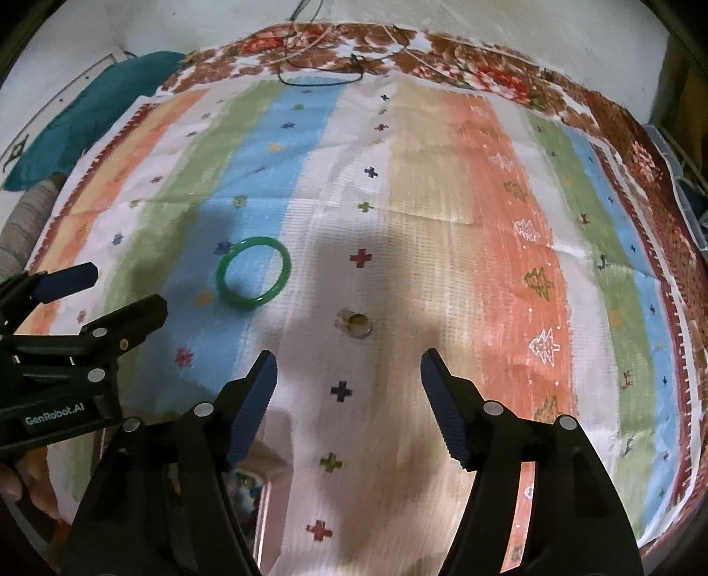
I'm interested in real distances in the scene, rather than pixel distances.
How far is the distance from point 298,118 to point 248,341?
0.35 m

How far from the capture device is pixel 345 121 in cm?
35.3

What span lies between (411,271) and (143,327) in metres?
0.21

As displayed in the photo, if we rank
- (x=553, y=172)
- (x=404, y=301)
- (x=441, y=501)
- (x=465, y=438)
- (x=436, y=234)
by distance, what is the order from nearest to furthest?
(x=465, y=438) → (x=441, y=501) → (x=404, y=301) → (x=436, y=234) → (x=553, y=172)

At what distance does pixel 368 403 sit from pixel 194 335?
0.16 metres

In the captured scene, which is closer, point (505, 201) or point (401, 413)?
point (401, 413)

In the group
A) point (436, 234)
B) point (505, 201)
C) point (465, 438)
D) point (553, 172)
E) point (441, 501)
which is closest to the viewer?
point (465, 438)

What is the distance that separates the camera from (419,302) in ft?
0.74

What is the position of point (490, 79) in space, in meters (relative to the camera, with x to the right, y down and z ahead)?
(0.337, -0.517, 0.456)

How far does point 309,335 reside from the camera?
213mm

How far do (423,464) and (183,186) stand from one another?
1.349 feet

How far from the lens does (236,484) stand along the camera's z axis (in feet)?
0.50

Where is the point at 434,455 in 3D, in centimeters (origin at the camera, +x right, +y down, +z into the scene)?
(6.0, 12.3, 16.9)

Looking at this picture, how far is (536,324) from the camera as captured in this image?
21.7cm

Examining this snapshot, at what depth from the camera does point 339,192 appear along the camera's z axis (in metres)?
0.28

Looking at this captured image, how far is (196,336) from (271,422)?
0.10m

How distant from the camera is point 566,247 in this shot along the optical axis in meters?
0.26

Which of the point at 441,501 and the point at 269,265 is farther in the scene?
the point at 269,265

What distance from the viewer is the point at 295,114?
36.8 centimetres

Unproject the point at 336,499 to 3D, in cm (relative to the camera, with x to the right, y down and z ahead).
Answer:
(-1.2, 15.1, 15.4)

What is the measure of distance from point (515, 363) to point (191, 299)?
0.30 meters

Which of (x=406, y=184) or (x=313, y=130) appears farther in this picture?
(x=313, y=130)

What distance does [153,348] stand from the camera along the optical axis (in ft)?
0.67
